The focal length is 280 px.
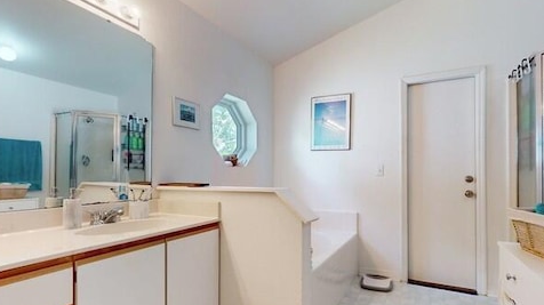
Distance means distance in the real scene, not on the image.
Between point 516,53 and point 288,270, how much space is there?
8.12ft

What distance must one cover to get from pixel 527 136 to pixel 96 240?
2.76 metres

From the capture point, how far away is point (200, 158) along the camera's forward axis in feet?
7.34

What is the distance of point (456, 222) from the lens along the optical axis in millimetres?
2313

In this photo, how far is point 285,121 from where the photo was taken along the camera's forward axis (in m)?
3.18

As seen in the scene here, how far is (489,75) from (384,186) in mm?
1265

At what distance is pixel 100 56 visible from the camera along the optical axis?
66.1 inches

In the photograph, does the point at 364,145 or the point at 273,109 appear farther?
the point at 273,109

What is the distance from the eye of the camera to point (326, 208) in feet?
9.48

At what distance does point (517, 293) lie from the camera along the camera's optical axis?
0.90 m

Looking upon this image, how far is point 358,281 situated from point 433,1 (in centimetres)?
265

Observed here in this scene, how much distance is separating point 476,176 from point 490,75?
0.84 metres

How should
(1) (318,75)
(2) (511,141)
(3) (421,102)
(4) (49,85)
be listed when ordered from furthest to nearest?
1. (1) (318,75)
2. (3) (421,102)
3. (2) (511,141)
4. (4) (49,85)

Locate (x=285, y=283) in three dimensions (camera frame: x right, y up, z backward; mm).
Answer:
(74, -675, -1379)

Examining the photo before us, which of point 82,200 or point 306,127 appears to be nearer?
point 82,200

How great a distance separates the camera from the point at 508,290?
0.99 meters

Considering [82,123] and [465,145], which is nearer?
[82,123]

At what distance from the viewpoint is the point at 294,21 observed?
8.54 feet

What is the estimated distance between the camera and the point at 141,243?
1.22m

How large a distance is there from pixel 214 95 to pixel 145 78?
0.63m

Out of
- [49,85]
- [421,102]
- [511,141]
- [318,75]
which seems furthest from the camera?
[318,75]

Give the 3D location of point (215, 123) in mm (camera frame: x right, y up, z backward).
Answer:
(-513, 257, -2716)

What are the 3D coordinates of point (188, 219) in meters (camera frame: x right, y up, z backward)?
(-0.46, -0.38, -1.58)
